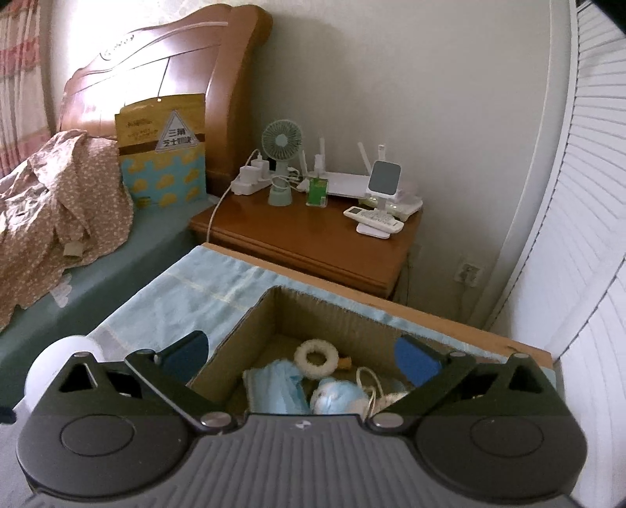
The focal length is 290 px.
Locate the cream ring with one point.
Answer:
(316, 358)

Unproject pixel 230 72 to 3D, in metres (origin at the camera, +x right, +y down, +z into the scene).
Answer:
(-0.198, -0.537, 0.648)

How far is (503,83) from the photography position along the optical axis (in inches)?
19.36

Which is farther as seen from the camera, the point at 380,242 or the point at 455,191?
the point at 455,191

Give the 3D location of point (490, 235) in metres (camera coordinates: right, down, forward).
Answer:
(0.545, -0.098, 0.719)

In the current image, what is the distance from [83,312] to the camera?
479 millimetres

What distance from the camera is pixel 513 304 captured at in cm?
64.0

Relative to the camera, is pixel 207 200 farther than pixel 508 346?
Yes

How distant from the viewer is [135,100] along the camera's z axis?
0.872 metres

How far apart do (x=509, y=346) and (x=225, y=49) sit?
0.940 metres

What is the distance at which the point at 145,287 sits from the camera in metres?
0.371

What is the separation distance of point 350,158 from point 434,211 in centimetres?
28.8

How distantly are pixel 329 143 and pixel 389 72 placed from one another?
28.4cm

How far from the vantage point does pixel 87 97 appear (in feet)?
3.561

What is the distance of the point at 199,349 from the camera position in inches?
4.85

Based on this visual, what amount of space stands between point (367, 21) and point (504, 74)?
38.4cm

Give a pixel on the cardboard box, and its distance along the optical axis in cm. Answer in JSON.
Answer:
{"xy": [274, 313], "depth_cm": 28.8}

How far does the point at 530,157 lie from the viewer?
549 millimetres

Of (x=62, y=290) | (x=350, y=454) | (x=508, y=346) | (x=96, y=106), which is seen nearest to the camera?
(x=350, y=454)
